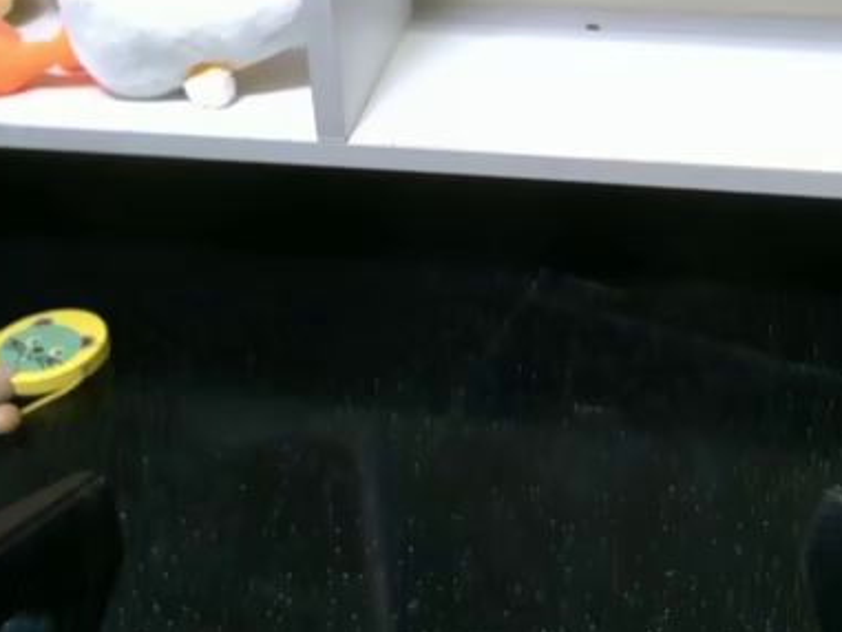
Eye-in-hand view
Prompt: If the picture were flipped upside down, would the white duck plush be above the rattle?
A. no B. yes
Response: A

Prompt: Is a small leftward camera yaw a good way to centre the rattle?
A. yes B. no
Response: A

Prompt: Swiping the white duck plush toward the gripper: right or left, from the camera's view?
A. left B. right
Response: B

